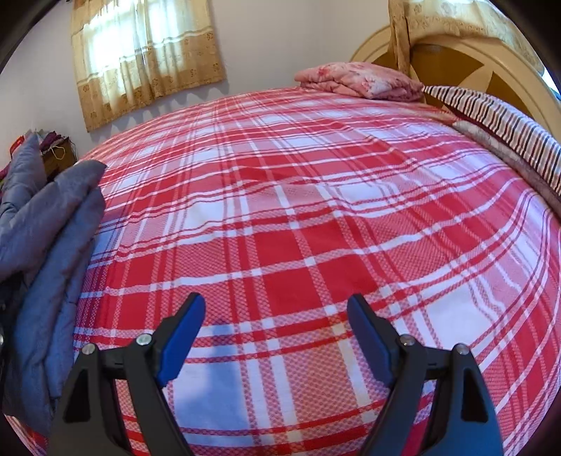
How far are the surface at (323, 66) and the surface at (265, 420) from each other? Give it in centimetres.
117.2 centimetres

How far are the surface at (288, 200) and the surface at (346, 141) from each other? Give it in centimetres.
20.4 centimetres

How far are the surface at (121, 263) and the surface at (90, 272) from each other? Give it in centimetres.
5.4 centimetres

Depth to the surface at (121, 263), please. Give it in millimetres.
189 millimetres

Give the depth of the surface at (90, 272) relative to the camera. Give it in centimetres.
18.3 centimetres

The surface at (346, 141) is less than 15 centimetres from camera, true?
Nope

